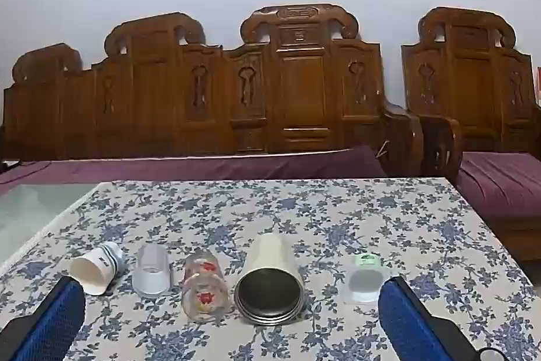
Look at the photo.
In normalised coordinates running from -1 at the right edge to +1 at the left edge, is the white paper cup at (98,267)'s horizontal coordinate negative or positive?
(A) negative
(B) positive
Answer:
(B)
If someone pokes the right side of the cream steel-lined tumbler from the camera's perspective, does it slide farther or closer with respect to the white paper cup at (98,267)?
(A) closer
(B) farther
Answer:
(A)
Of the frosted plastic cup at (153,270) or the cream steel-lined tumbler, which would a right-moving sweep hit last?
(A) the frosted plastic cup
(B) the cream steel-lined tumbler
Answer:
(B)
